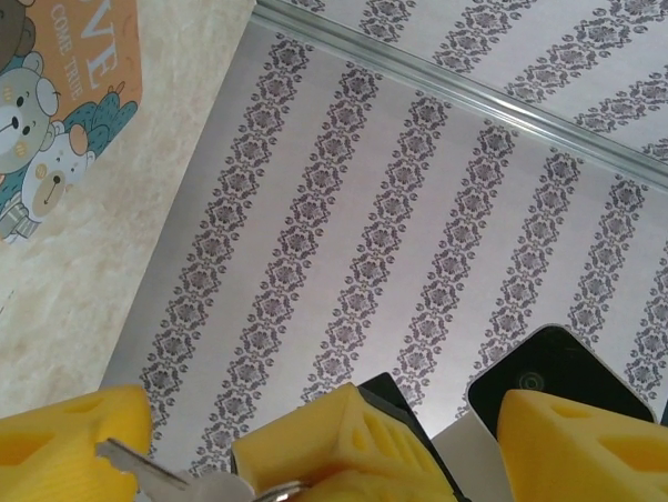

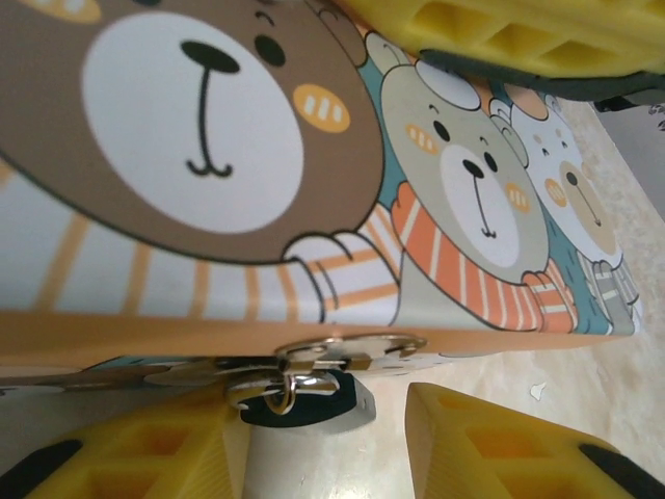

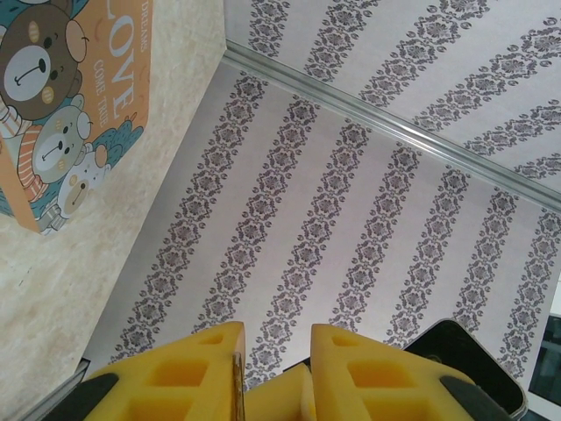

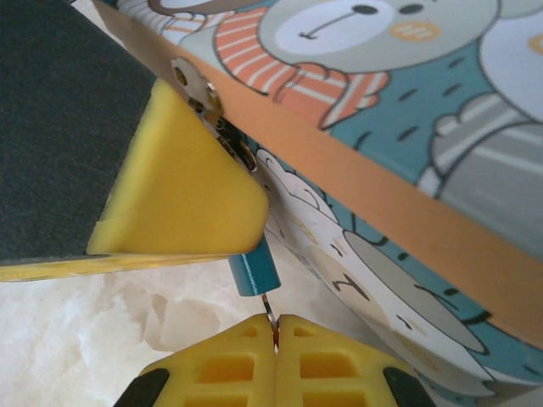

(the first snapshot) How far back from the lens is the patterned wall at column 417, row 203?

Its depth is about 784mm.

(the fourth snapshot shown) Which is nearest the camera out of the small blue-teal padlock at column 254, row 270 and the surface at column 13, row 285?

The small blue-teal padlock at column 254, row 270 is closer.

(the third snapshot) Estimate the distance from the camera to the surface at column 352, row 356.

71mm or so.

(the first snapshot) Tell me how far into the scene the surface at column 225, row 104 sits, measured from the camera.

The surface at column 225, row 104 sits about 750mm away.

